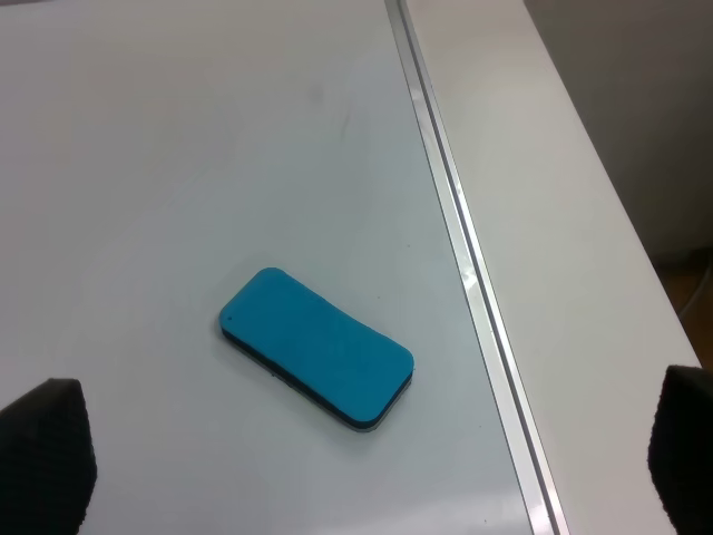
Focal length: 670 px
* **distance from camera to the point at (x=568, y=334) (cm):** 39.6
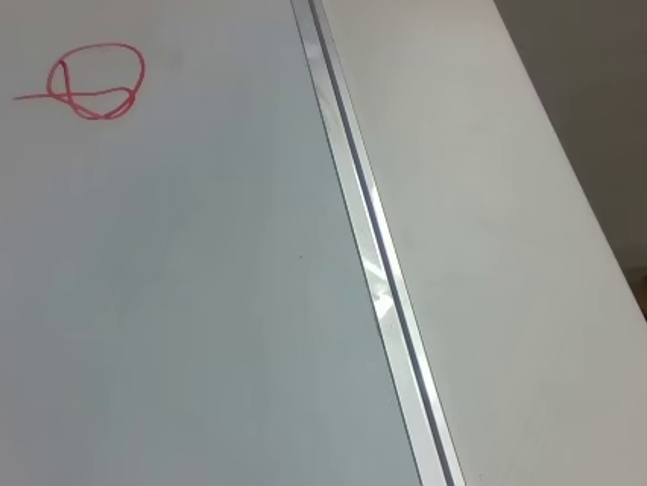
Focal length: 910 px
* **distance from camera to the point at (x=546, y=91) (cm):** 96.9
